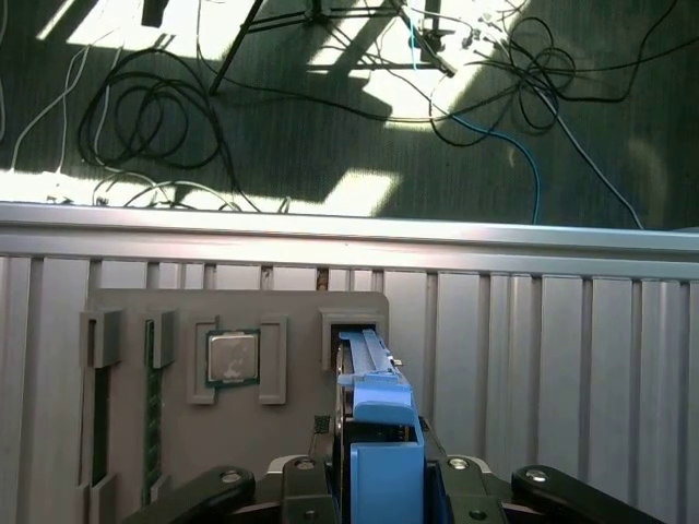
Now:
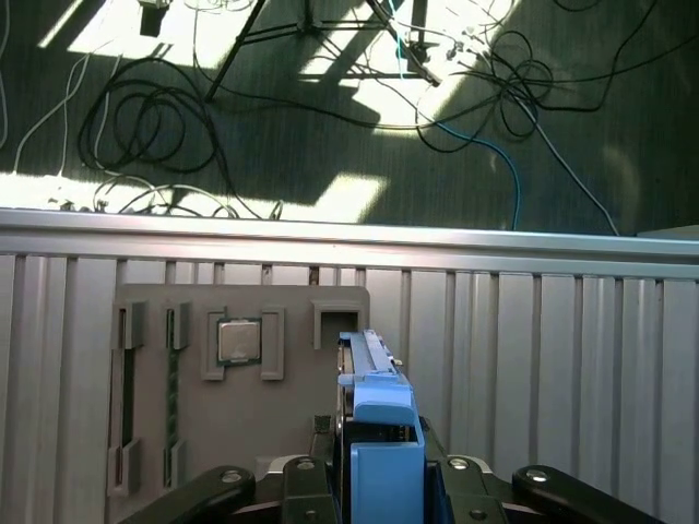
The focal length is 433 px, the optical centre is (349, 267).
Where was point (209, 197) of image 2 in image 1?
[213, 194]
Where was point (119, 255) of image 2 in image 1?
[92, 255]
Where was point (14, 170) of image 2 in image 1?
[12, 167]
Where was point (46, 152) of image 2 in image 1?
[45, 148]
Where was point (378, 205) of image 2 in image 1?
[390, 203]
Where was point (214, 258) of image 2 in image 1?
[204, 258]
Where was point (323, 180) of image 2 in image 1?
[332, 176]
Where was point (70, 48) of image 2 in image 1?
[69, 40]
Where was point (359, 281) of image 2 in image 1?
[376, 285]
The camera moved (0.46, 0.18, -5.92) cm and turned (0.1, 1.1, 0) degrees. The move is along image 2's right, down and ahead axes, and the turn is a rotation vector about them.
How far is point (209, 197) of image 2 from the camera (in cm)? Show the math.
Match in image 1: (213, 194)
Lens distortion: small
Corrected for the turn = (213, 194) rotated by (-0.1, -1.1, 0) degrees = (204, 194)
Parallax in x = 204 - 209 = -5 px, too small to triangulate
Estimated depth ≈ 119.6 cm
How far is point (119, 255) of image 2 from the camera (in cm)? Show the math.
Match in image 1: (92, 255)
Lens distortion: small
Corrected for the turn = (92, 255) rotated by (-0.1, -1.1, 0) degrees = (81, 256)
Parallax in x = 81 - 119 = -38 px
Pixels from centre = 81 - 349 = -268 px
Depth = (focal length · move right - pixels from centre · move ahead) / parallax = (433 · 0.46 - (-268) · (-5.92)) / (-38) = (199.18 - 1586.56) / (-38) = -1387.38 / (-38) = 36.5 cm
